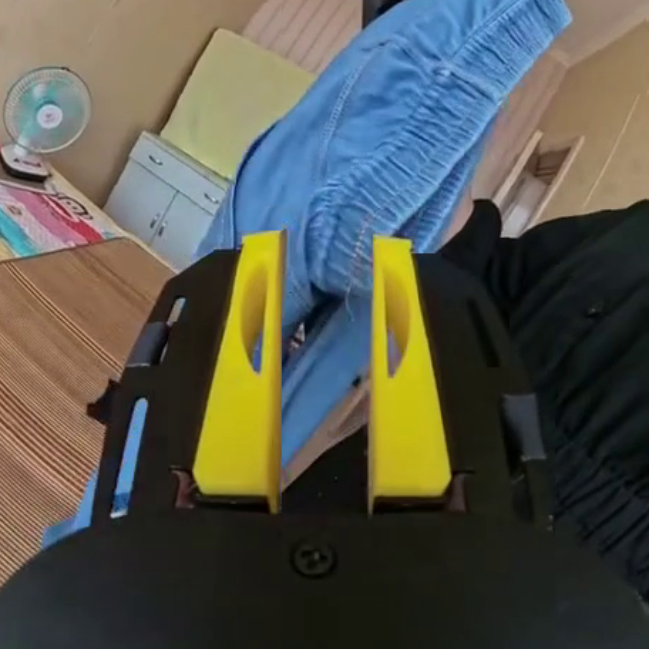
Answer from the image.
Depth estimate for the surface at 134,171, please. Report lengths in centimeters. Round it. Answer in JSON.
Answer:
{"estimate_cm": 240}
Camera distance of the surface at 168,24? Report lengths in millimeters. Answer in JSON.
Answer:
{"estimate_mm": 1818}
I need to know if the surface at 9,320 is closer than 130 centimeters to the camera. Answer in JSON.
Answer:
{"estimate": true}
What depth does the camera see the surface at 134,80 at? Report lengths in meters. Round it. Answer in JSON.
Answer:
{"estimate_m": 1.92}
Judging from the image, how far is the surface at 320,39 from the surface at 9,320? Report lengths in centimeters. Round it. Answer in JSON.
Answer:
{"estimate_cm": 288}
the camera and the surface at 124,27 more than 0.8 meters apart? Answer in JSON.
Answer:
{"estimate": true}
